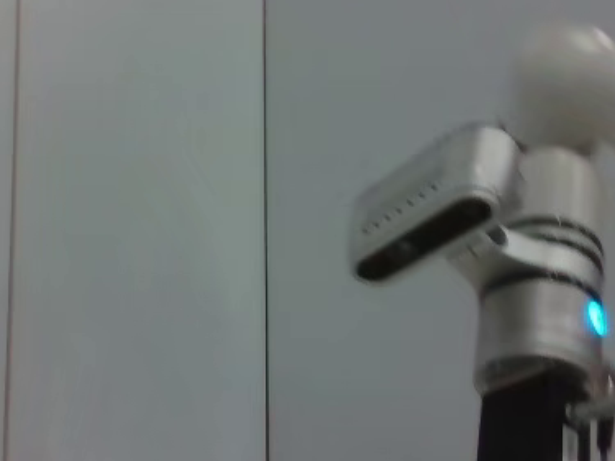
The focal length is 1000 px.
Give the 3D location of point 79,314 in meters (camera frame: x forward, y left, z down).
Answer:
(0.720, 0.167, 0.062)

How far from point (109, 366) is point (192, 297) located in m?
0.145

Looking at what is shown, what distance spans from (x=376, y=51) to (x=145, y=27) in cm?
27.2

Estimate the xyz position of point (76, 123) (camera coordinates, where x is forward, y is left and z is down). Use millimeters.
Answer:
(733, 172, -80)

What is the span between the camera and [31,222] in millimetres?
677

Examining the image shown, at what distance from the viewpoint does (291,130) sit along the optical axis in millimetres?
1038

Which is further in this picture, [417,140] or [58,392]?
[417,140]

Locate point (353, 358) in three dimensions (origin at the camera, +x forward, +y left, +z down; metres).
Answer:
(0.978, -0.044, 0.125)

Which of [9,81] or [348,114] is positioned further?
[348,114]

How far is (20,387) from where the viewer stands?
0.652m

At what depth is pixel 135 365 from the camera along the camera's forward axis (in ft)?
2.579

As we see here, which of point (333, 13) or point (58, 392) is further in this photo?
point (333, 13)

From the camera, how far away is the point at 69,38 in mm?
734

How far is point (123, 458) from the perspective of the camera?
0.761m

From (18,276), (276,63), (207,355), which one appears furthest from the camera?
(276,63)

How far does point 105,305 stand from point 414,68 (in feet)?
1.371

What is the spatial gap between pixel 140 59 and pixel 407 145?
0.293 meters

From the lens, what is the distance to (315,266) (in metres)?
1.007

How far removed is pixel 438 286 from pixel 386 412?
0.130 m

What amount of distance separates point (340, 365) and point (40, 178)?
403 mm

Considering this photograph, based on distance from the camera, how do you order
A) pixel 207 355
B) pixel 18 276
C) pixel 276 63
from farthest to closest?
pixel 276 63
pixel 207 355
pixel 18 276

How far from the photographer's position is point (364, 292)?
3.227 ft

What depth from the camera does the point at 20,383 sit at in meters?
0.653
